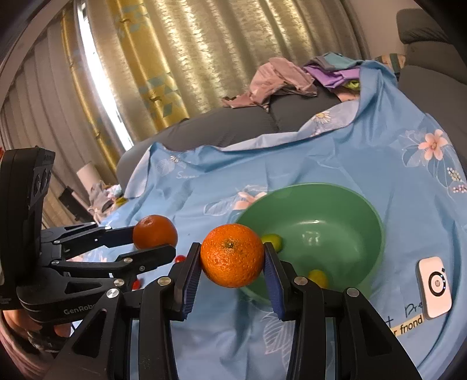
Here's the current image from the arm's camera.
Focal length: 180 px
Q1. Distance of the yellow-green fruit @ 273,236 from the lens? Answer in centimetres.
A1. ~27.8 cm

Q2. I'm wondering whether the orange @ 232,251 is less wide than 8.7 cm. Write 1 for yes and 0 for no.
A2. 1

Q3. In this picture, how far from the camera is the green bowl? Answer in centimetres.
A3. ~26.2 cm

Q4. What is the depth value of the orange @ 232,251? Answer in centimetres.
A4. ~9.9 cm

